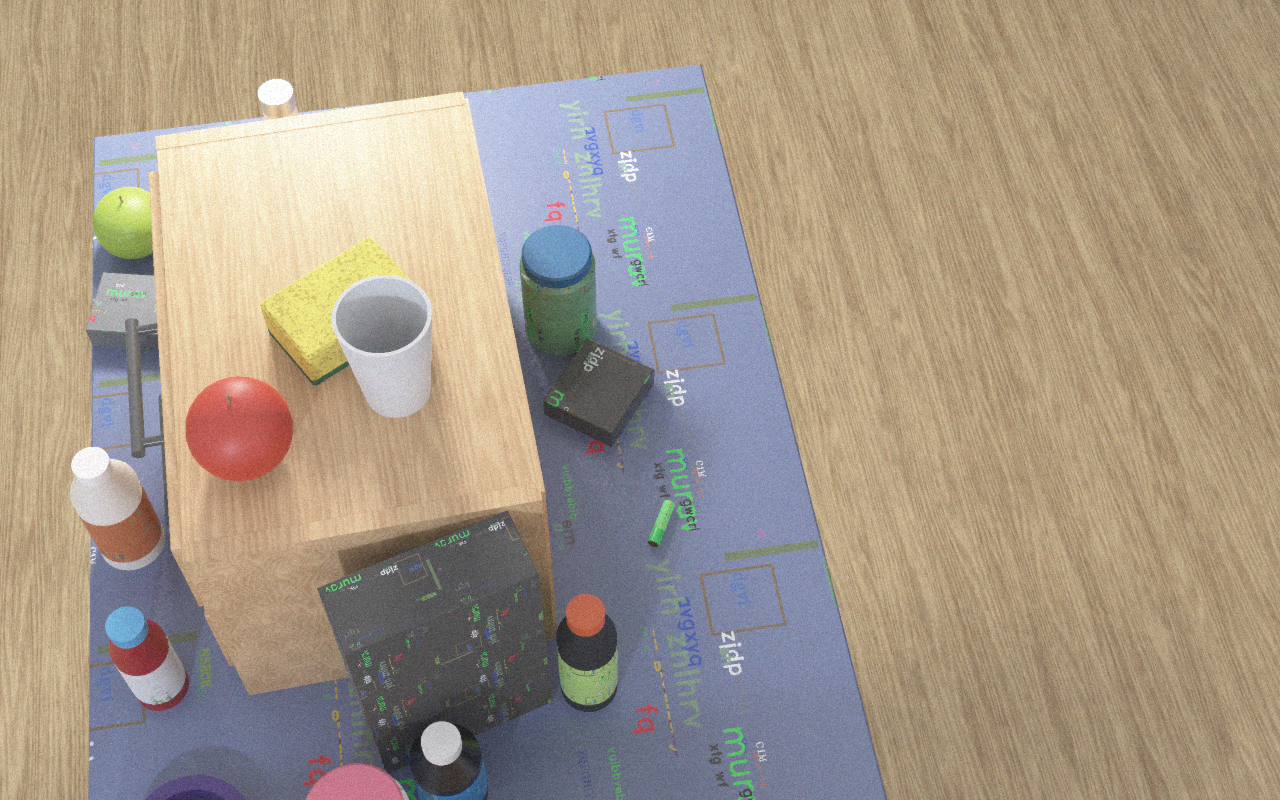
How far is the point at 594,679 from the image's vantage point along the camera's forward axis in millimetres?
1340

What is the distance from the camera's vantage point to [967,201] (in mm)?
2904

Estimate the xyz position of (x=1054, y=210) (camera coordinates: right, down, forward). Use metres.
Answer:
(0.716, -0.327, 2.894)

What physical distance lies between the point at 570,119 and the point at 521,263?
286mm

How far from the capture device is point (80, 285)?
2.80 m

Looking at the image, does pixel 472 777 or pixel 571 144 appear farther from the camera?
pixel 571 144

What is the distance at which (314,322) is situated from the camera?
1.26 meters

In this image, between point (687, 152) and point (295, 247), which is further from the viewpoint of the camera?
point (687, 152)

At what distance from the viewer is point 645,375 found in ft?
5.07

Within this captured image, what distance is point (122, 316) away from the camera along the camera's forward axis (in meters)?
1.57

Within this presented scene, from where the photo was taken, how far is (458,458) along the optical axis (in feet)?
4.08

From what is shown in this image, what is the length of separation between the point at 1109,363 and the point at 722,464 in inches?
54.69

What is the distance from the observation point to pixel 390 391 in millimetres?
1221

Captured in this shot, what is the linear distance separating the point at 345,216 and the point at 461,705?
404 millimetres

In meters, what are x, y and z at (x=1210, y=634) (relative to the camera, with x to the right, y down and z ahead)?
(0.841, 0.346, 2.472)

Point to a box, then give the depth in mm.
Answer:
(443,636), 1209 mm

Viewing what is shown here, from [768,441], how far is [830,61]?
168.9 centimetres

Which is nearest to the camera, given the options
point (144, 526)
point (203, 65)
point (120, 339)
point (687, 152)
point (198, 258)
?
point (198, 258)
